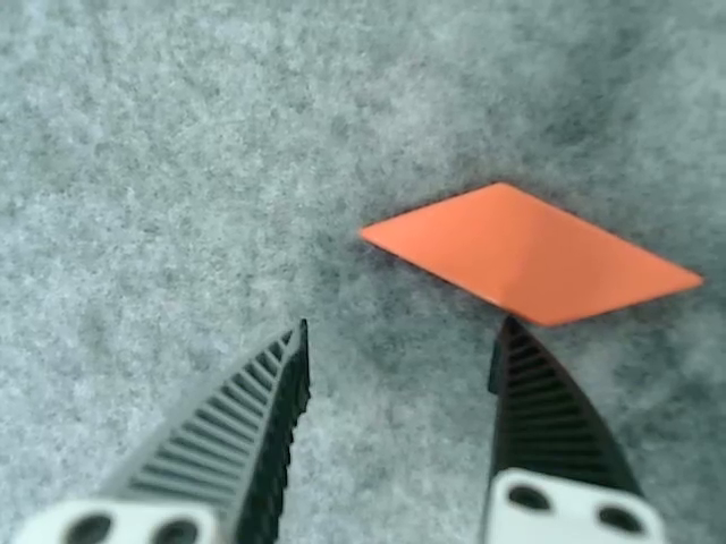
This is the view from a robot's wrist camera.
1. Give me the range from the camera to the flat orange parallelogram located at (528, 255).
Around 11.6 centimetres.
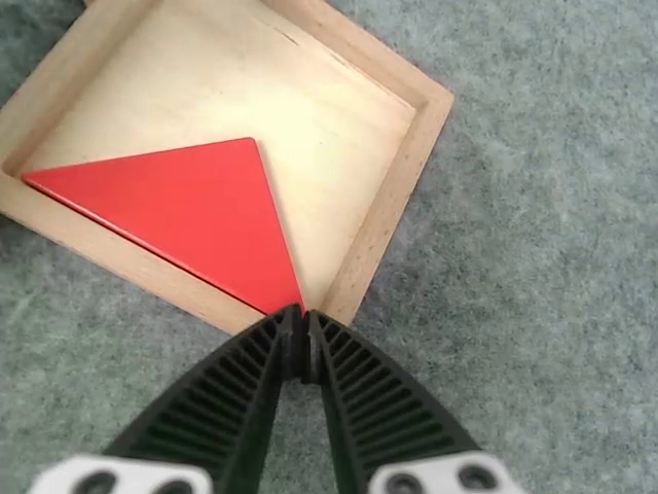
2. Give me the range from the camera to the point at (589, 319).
Around 19.9 centimetres.
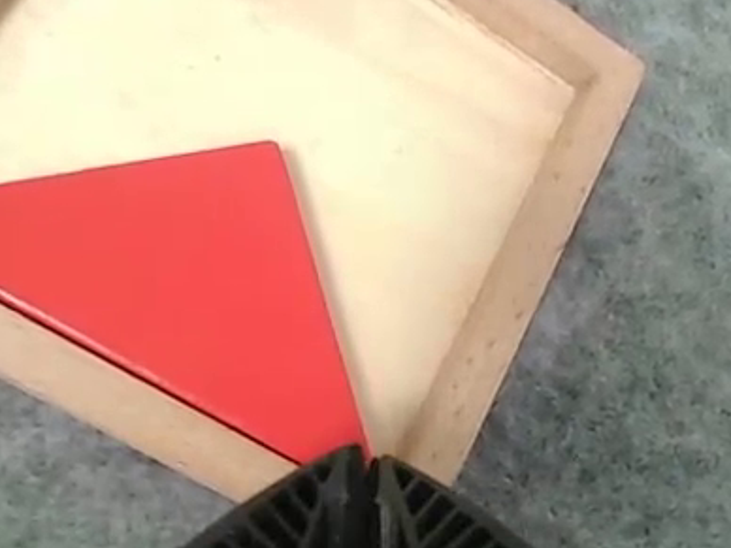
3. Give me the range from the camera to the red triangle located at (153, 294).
Around 15.0 centimetres.
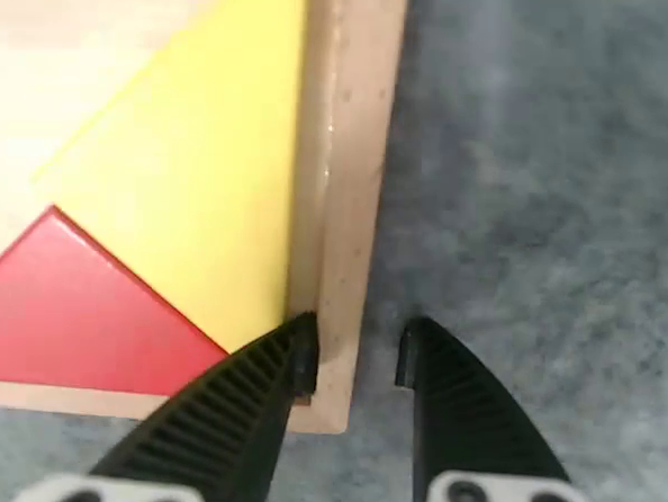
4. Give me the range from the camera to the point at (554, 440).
Around 13.3 centimetres.
